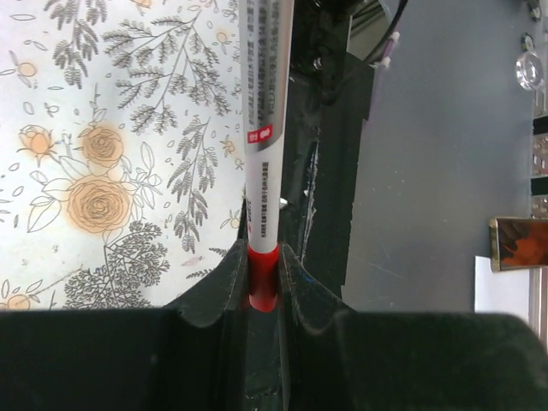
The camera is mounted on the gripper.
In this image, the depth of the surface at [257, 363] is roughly 28 centimeters.
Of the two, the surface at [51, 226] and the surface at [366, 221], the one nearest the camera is the surface at [51, 226].
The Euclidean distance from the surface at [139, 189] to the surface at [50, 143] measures 6 centimeters.
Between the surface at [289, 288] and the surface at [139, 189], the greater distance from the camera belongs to the surface at [139, 189].
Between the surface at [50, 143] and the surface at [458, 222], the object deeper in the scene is the surface at [458, 222].
